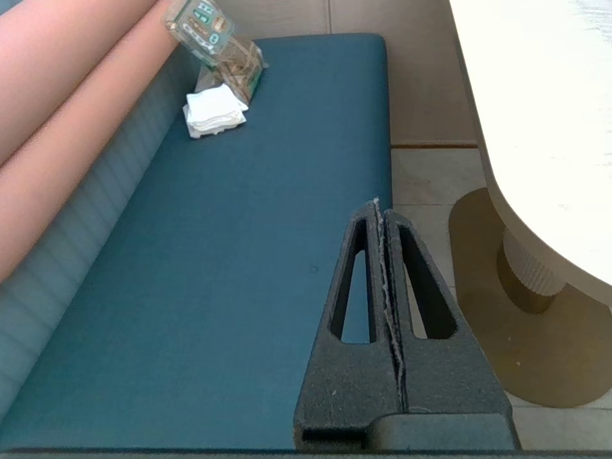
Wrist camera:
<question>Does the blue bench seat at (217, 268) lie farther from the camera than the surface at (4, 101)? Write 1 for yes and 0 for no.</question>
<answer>1</answer>
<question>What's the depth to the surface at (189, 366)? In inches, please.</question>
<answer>23.7 in.</answer>
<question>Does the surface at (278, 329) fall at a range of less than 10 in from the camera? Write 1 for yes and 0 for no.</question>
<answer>0</answer>
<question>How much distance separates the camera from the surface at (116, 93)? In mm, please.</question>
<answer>728 mm.</answer>
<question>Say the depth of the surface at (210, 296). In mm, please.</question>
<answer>681 mm.</answer>
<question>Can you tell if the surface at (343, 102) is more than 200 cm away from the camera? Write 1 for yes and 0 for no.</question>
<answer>0</answer>
